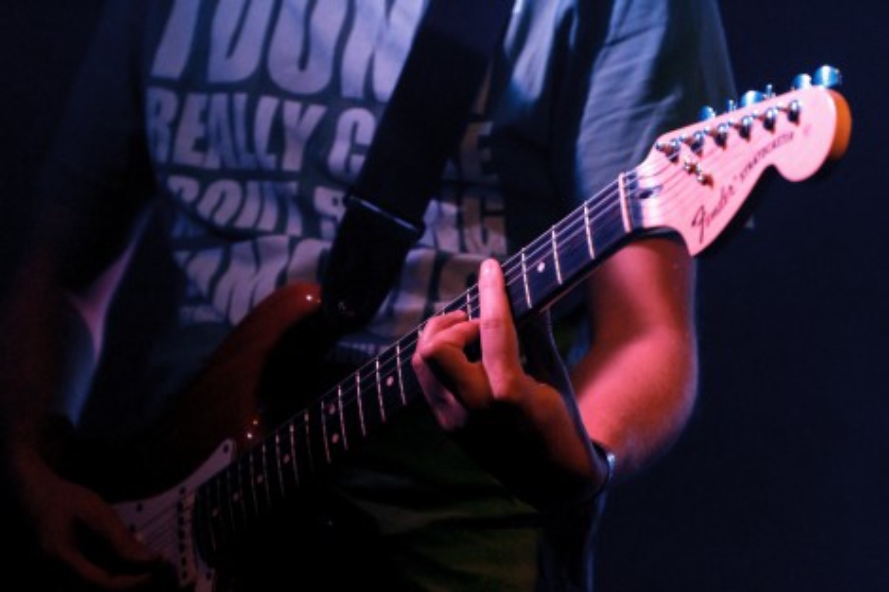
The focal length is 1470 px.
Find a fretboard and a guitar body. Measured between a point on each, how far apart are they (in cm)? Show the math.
Fretboard: at (392, 379), depth ≈ 118.1 cm
Guitar body: at (214, 435), depth ≈ 133.5 cm
Offset in the image plane ≈ 17.7 cm
Depth offset = 133.5 - 118.1 = 15.4 cm
Distance = sqrt(offset in the image plane^2 + depth offset^2) = sqrt(17.7^2 + 15.4^2) = 23.5 cm
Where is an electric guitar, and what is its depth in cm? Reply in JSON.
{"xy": [386, 384], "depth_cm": 118.4}
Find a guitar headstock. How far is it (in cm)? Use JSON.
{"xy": [736, 157], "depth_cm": 99.4}
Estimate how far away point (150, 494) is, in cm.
138.5
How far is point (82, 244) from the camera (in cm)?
163.4
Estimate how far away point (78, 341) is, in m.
1.639
